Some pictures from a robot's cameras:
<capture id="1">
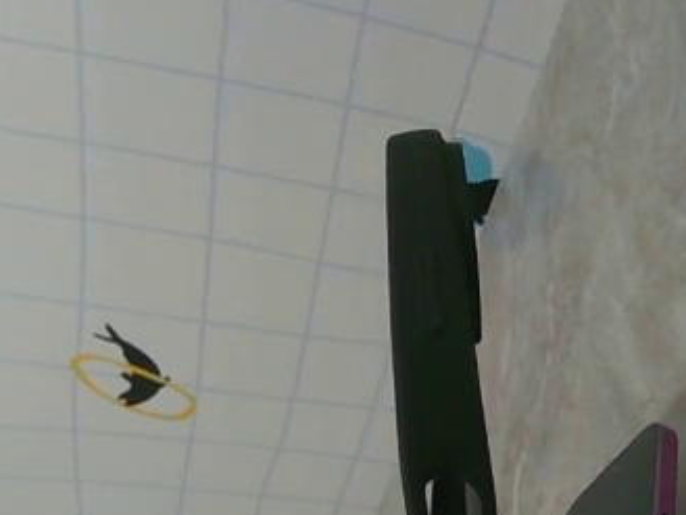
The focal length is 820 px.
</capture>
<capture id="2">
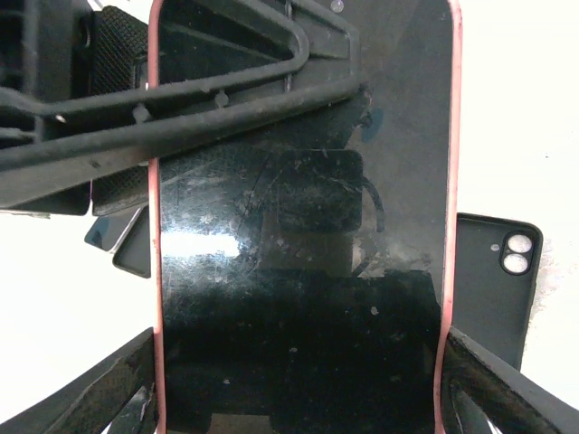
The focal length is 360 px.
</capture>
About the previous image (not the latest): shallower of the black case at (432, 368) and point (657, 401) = the black case at (432, 368)
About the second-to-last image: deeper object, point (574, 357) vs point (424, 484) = point (574, 357)
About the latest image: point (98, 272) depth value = 45 cm
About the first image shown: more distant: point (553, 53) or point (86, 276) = point (86, 276)
